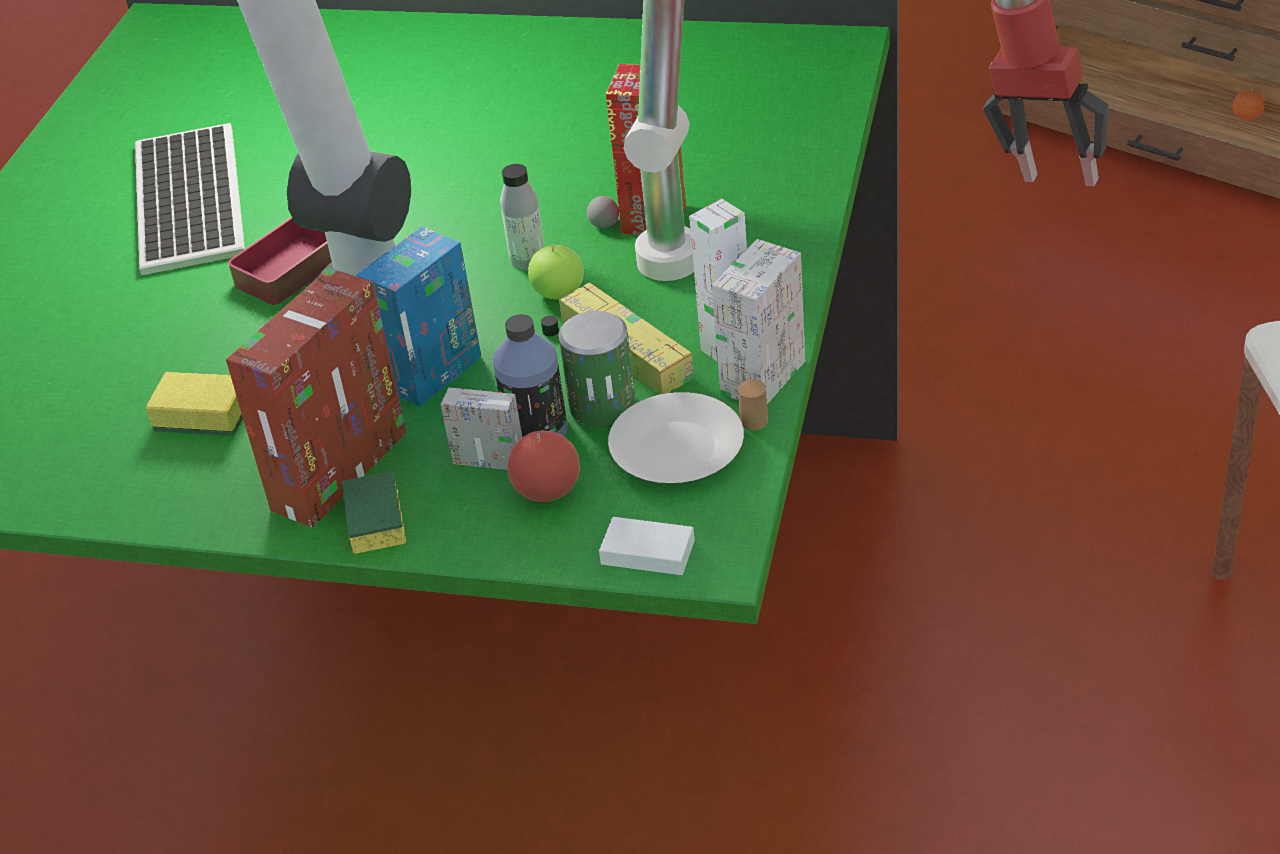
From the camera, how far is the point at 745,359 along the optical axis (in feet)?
6.84

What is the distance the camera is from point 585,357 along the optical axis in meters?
2.05

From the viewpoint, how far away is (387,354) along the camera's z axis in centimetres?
206.5

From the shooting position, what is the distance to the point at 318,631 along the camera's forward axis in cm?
299.8

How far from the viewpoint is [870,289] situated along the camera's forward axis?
3011 millimetres

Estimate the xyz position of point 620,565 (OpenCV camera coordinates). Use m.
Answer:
(-0.020, 0.139, 1.955)

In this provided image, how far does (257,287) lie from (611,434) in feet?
1.74

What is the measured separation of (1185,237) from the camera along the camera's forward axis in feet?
11.65

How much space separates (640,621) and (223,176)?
929mm

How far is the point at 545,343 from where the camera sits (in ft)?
6.72

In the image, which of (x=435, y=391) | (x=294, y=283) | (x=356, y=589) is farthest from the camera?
(x=356, y=589)

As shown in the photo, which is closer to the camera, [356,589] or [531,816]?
[531,816]

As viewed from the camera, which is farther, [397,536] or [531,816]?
[531,816]

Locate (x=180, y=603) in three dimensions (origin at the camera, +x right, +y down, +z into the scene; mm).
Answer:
(-727, 279, 3070)

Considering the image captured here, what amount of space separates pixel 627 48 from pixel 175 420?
91.3 cm

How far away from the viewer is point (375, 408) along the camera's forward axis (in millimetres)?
2075

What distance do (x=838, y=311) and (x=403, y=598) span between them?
81.7 centimetres
